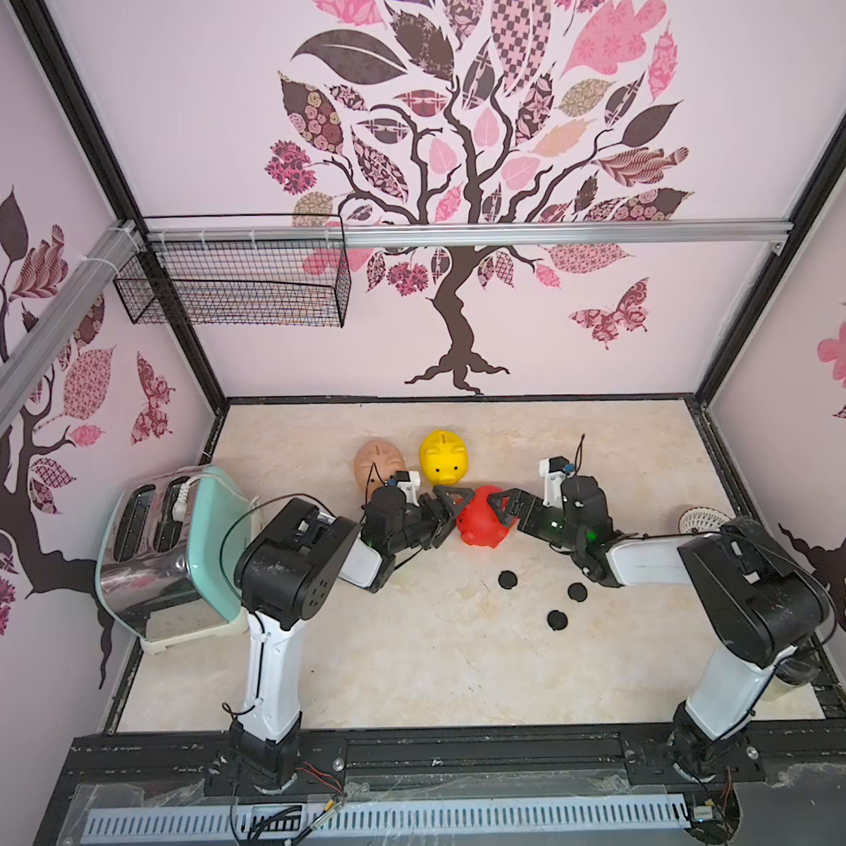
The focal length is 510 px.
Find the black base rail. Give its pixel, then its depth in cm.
(581, 762), 76.4 cm
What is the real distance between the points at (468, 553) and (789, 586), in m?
0.56
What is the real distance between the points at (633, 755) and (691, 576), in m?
0.38
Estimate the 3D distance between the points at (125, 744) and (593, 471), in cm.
95.6
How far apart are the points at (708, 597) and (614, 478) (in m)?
0.59
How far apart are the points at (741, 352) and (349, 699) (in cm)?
106.9
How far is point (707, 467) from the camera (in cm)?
111.6
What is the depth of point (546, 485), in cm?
88.1
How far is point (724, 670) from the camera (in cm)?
57.4
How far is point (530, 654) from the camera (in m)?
0.86
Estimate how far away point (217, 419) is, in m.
1.26
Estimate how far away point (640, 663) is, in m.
0.85
